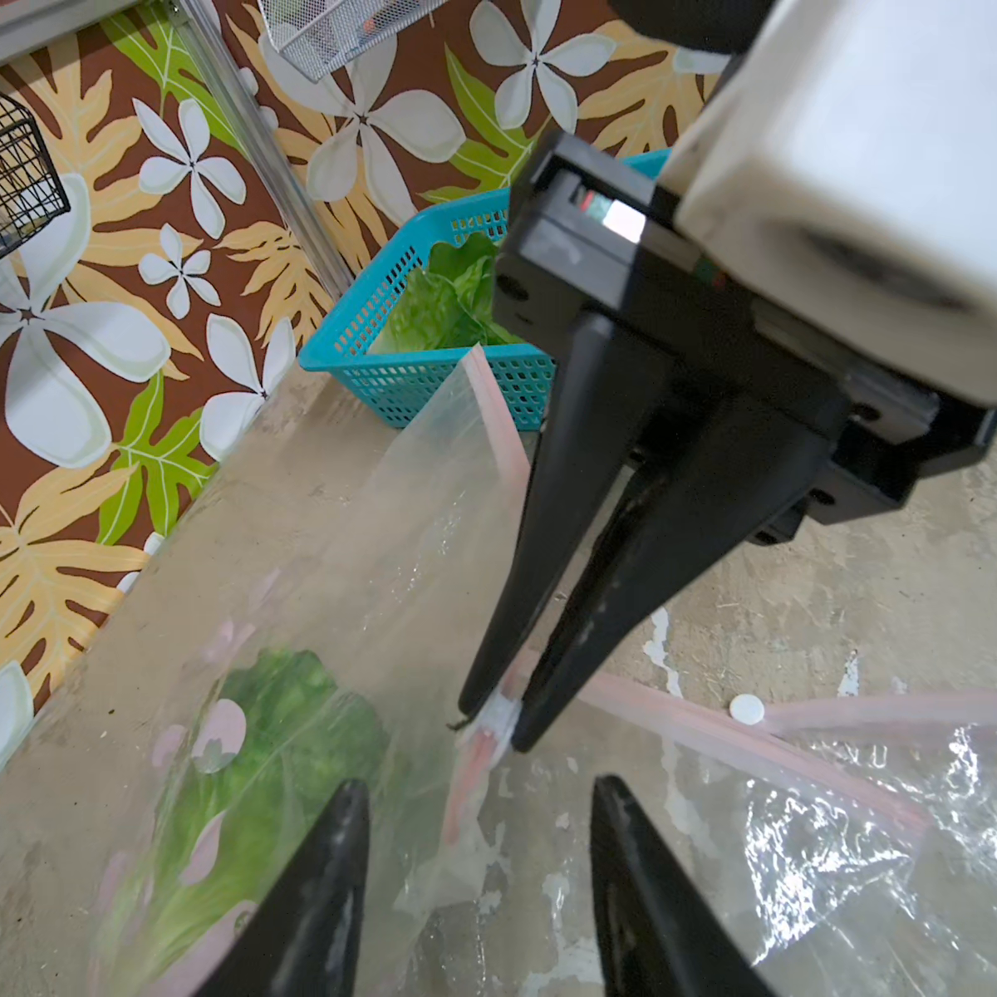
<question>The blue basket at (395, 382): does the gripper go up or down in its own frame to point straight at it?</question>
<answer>To aim directly at the blue basket at (395, 382), the end effector must shift, in its own frame, down.</answer>
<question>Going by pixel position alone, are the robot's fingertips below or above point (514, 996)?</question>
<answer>In the shot, the robot's fingertips are above point (514, 996).</answer>
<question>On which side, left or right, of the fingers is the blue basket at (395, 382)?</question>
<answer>From the hand's current position, the blue basket at (395, 382) is to the left.</answer>
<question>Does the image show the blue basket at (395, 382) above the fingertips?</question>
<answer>Yes.</answer>
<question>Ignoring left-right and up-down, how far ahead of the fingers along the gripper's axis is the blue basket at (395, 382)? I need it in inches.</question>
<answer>In the gripper's forward direction, the gap from the tips to the blue basket at (395, 382) measures 16.1 inches.</answer>
